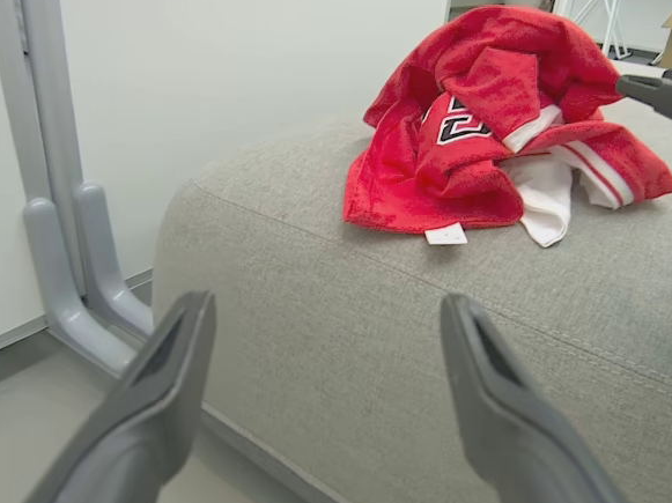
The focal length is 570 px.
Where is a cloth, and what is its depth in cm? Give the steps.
Pixel: (499, 88)
Opposite edges: (479, 9), (513, 222)
Span in pixels = √((513 - 479)² + (222 - 9)²) = 216 px
Physical span ≈ 15.8 cm
Depth = focal length · physical span / span in pixels = 570 · 15.8 / 216 = 41.7 cm
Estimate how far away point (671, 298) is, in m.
0.353
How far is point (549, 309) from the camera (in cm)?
35.8
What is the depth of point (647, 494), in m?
0.320
